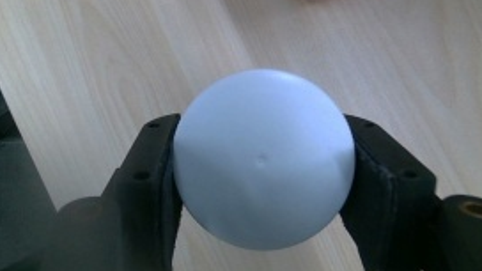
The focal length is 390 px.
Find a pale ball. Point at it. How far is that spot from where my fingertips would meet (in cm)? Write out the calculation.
Where the fingertips would meet: pixel (253, 144), depth ≈ 11.2 cm
Pale ball: pixel (264, 170), depth ≈ 8.1 cm
Ahead = object depth - fingertip depth = 8.1 - 11.2 = -3.1 cm
Right of the fingertips ≈ 0.0 cm
Down from the fingertips ≈ 0.4 cm
Total distance = √(ahead² + right² + down²) = √((-3.1)² + 0.0² + 0.4²) = 3.1 cm
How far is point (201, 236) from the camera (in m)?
0.234
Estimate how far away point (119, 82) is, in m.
0.232
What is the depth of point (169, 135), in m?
0.092
